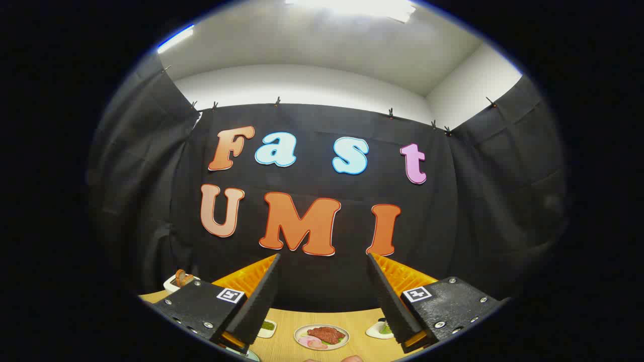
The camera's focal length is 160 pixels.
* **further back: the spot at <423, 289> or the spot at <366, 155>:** spot at <366, 155>
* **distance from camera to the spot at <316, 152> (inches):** 32.9
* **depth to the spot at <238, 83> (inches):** 50.1
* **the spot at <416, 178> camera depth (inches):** 31.6
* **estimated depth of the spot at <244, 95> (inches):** 49.1
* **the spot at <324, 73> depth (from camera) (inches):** 58.6
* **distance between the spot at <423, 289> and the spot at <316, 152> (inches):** 32.5
